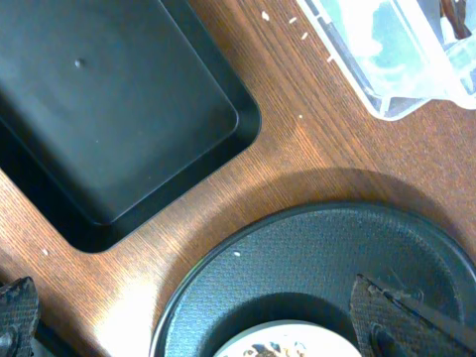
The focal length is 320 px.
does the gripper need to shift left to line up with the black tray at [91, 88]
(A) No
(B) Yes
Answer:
(B)
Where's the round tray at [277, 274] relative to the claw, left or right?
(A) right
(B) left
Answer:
(A)
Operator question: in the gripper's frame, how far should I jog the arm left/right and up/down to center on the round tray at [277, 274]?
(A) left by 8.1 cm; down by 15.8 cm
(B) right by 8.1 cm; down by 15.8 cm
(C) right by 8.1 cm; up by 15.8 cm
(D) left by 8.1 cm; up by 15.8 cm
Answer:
(B)
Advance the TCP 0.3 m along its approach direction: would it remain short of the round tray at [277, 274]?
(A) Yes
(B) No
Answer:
(B)
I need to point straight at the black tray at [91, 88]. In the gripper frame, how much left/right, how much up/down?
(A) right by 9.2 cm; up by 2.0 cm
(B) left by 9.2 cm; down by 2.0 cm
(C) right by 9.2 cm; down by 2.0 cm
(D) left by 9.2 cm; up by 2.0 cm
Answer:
(D)
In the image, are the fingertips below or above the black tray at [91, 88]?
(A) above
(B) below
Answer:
(B)
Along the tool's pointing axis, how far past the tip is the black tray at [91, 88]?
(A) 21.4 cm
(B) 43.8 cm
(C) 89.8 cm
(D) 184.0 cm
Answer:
(A)
